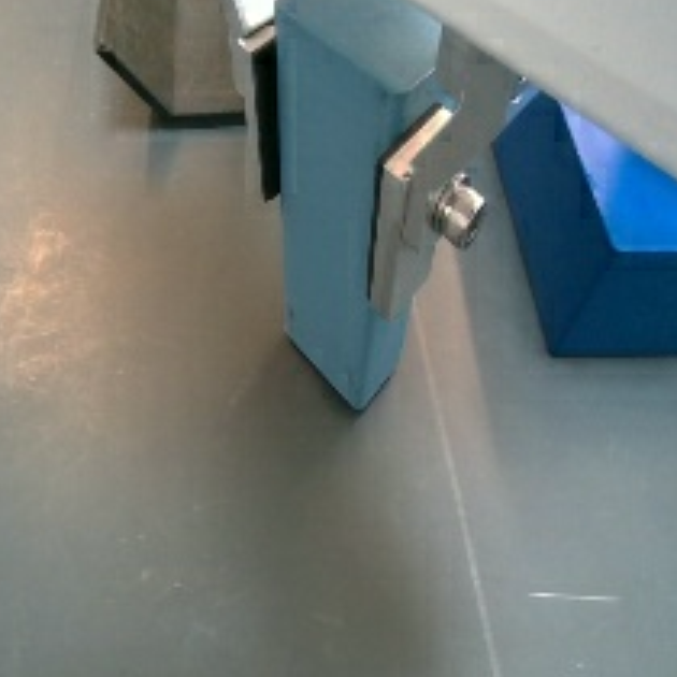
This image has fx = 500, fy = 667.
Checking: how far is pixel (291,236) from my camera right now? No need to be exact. 165 mm
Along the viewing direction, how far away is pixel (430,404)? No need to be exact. 193 mm
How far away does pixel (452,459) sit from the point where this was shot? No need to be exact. 184 mm
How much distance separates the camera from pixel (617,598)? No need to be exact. 169 mm
